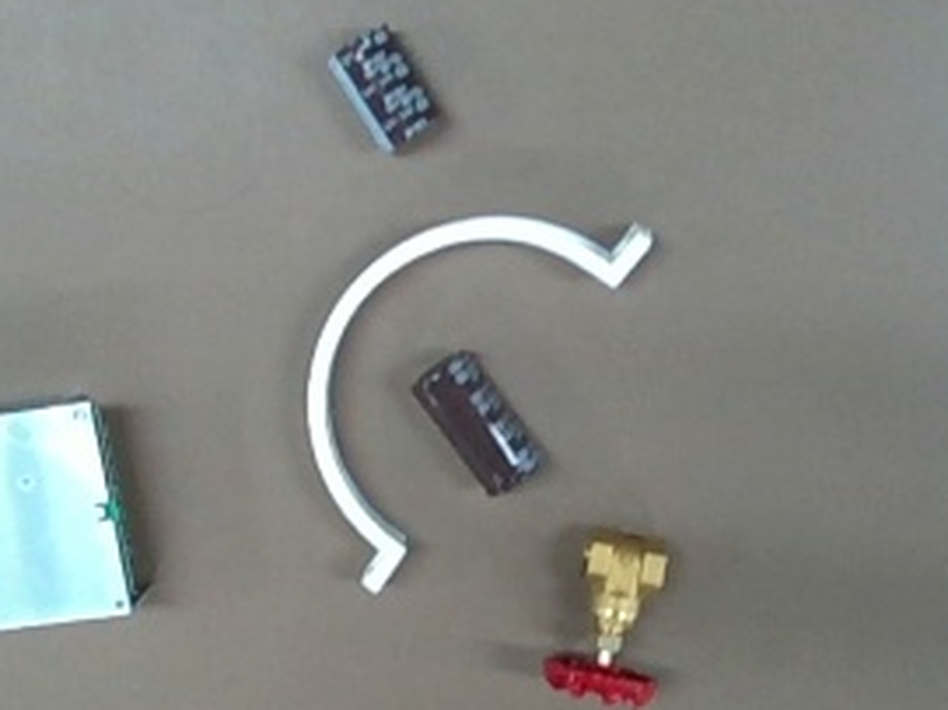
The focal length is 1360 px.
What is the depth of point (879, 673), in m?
0.62
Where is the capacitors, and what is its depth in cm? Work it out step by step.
Pixel: (477, 421)
Opposite edges: (434, 362), (522, 484)
Apparent span = sqrt((522 - 434)^2 + (484 - 362)^2) = 150 px
Actual span: about 6.6 cm
Depth = focal length * actual span / apparent span = 1360 * 6.6 / 150 = 59.8 cm
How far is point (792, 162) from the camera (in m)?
0.58
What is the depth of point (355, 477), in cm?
62.7
